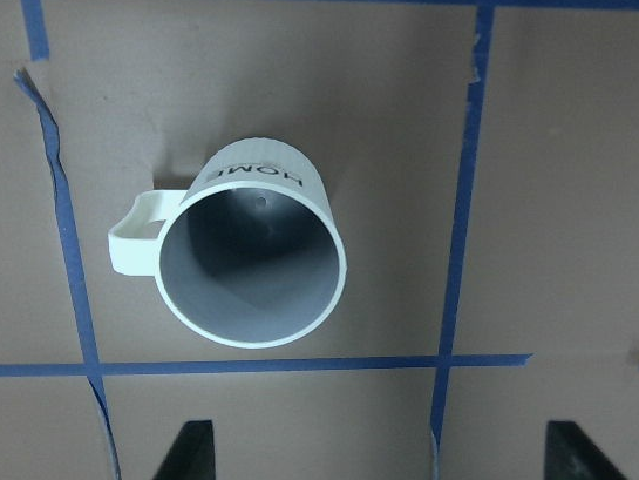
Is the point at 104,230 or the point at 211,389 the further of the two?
the point at 211,389

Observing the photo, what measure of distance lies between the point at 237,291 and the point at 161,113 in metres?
0.110

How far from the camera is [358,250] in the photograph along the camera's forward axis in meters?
0.350

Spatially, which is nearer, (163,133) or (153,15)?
(153,15)

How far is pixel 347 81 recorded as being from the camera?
30.8cm

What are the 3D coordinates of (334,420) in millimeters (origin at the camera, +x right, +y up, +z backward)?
(11, -134, -403)

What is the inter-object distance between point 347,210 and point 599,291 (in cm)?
18.7

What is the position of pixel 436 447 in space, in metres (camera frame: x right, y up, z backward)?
(0.091, -0.160, -0.418)

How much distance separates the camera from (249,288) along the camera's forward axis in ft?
0.993

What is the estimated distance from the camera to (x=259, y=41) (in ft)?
0.976

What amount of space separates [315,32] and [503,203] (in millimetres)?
156

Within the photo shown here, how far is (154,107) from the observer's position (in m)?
0.308

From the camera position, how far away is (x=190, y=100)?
1.010 feet

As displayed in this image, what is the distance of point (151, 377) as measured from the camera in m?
0.379

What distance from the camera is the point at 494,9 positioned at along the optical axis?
0.297 meters

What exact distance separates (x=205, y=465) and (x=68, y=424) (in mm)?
304

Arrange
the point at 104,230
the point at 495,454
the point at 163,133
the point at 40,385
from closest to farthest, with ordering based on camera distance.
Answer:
1. the point at 163,133
2. the point at 104,230
3. the point at 40,385
4. the point at 495,454

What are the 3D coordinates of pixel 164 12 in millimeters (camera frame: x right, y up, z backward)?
(-82, 120, -290)

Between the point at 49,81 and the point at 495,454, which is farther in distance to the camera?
the point at 495,454

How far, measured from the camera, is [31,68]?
29.7 cm

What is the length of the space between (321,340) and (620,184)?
220 mm

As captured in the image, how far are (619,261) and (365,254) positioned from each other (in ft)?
0.570

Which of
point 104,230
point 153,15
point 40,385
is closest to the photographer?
point 153,15
